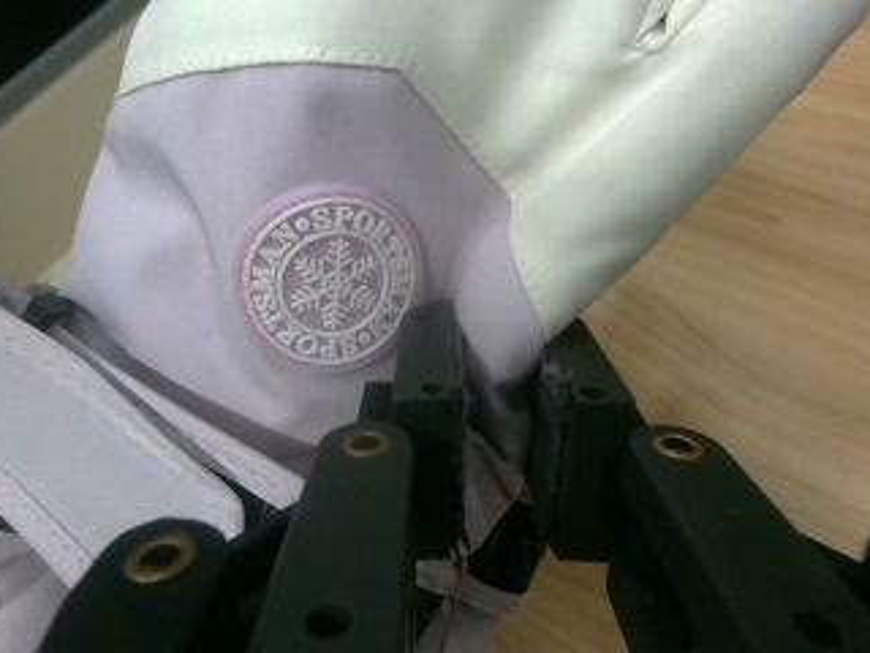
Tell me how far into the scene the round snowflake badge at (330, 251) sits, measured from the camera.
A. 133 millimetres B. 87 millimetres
B. 87 millimetres
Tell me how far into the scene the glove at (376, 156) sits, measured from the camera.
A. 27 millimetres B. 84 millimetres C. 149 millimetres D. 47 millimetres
B. 84 millimetres
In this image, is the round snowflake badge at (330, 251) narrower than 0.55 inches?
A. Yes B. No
B. No
